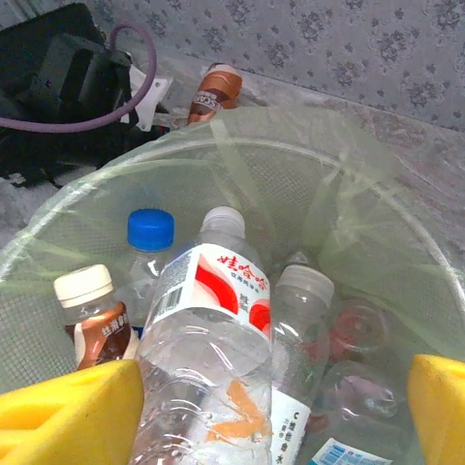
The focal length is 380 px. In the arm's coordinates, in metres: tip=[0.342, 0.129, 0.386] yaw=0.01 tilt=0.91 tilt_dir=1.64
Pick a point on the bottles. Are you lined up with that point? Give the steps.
Bottles: at (212, 329)
Where the gripper would land, going straight down: (294, 403)
Offset right in the image ≈ -0.036 m
Offset up in the image ≈ 0.030 m
Image right, in the arm's axes = (cos(yaw), sin(yaw)) = (cos(0.01), sin(0.01)) = (1.000, 0.010)
Image up, in the arm's axes = (-sin(yaw), cos(yaw)) = (-0.010, 1.000)
Move = offset right × image right + offset up × image up = -0.036 × (1.000, 0.010) + 0.030 × (-0.010, 1.000) = (-0.036, 0.030) m
Target = tip + move = (0.342, 0.129) + (-0.036, 0.030) = (0.306, 0.159) m
Distance to move = √((-0.036)² + 0.030²) = 0.047 m
Lined up (within 0.02 m)? 0.047 ≥ 0.02, so no
